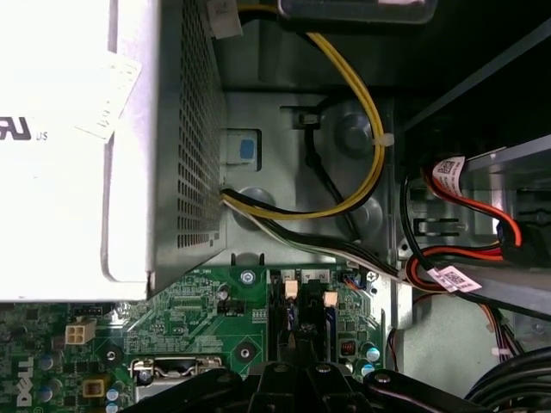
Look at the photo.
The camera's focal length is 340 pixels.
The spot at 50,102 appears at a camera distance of 2.3 inches.
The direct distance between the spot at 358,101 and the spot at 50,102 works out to 7.6 inches.
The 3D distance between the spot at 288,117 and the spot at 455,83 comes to 3.8 inches.
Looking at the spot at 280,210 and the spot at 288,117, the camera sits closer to the spot at 280,210.
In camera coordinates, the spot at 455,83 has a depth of 7.6 inches.
